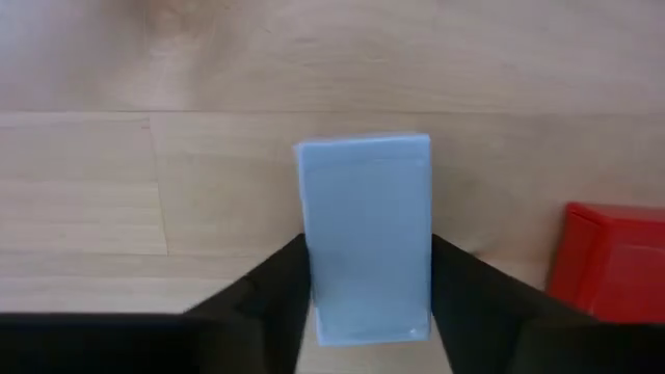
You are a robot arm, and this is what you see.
Prompt: Give the depth of the spot at pixel (156, 153) relative to the camera. Roughly is fine. Don't use digits.
Response: nine centimetres

Prompt: Give me the range from the camera to the light-blue block near (366, 234). Roughly is fine. Don't use digits.
Response: nine centimetres

Prompt: Find the depth of the spot at pixel (446, 233). Roughly is fine. Don't use digits.
Response: ten centimetres

Prompt: Estimate the camera's range to the spot at pixel (18, 126). Roughly is fine. Don't use digits.
Response: nine centimetres

Prompt: Tell me how far into the scene the spot at pixel (180, 303) sits, measured from the camera. Roughly is fine. Don't use digits.
Response: eleven centimetres

